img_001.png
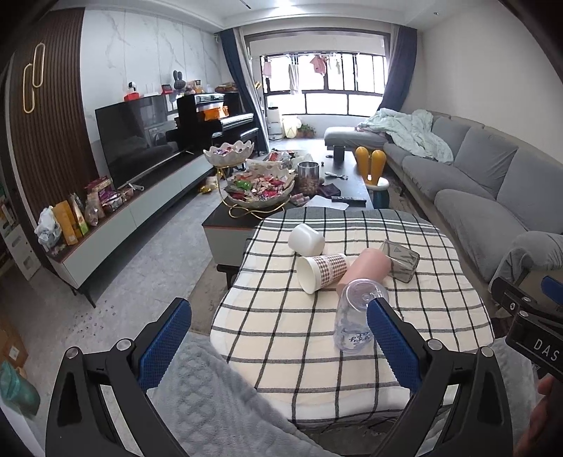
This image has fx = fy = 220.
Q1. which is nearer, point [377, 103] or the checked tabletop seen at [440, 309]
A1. The checked tabletop seen at [440, 309]

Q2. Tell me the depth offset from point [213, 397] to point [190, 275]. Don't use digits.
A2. Ninety-five centimetres

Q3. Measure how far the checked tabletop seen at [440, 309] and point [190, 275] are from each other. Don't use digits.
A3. One hundred twenty centimetres

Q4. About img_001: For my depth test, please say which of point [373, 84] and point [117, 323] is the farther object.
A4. Point [373, 84]

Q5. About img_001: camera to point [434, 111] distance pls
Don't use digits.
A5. Two hundred five centimetres

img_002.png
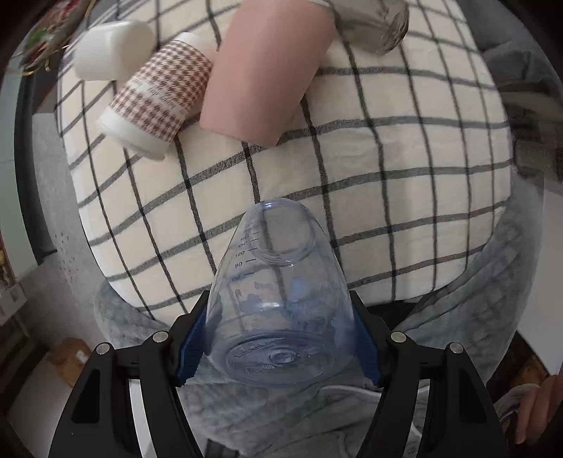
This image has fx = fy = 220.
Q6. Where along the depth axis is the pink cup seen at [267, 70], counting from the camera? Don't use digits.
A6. Ten centimetres

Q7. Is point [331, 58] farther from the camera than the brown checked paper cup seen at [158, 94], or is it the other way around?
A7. Point [331, 58]

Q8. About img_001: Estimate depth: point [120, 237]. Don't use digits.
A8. One hundred twenty centimetres

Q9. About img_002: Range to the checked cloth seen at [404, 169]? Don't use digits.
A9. Seventeen centimetres

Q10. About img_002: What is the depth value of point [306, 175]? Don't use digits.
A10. Eighteen centimetres

